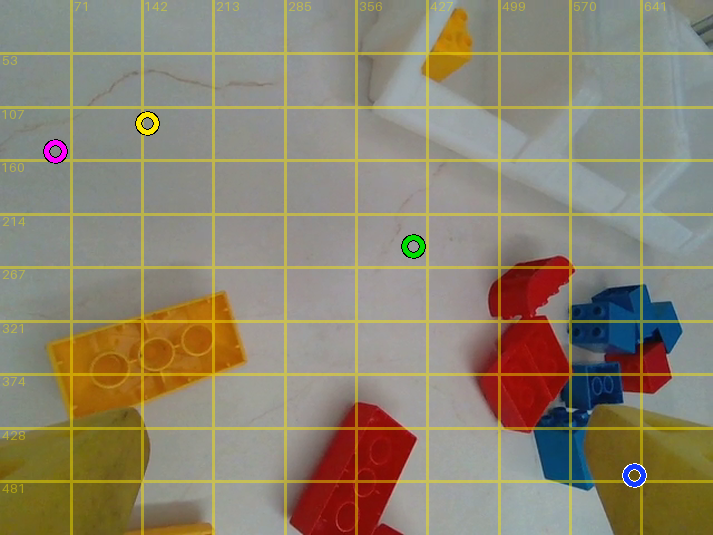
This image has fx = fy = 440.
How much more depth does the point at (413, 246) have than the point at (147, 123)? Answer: 7.5 centimeters
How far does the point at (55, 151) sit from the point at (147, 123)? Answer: 3.9 centimeters
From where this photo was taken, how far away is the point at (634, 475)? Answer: 7.8 centimeters
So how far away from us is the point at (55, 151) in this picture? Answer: 17.4 centimeters
